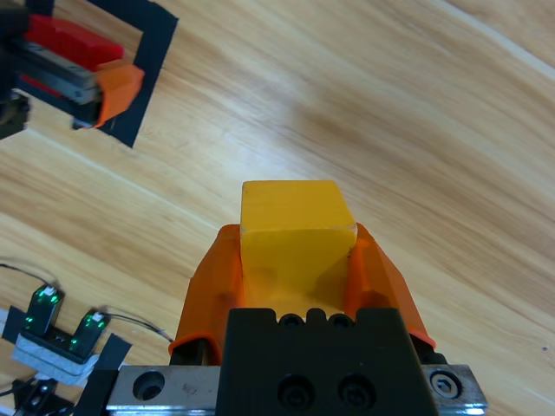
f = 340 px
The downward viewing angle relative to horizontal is 66 degrees.
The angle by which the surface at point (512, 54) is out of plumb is 90 degrees.
